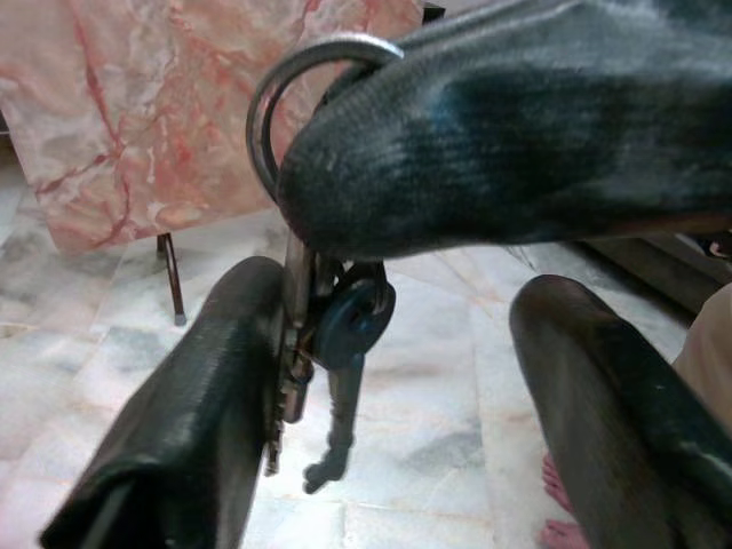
pixel (519, 524)/pixel (345, 281) farther from lens = Pixel (519, 524)
camera depth of pixel (135, 88) = 811mm
pixel (82, 315) depth from viewpoint = 1095mm
pixel (172, 98) camera depth = 855mm
pixel (519, 524) to pixel (135, 88) straight line = 1052mm
distance between pixel (326, 309) and pixel (172, 98) = 912mm
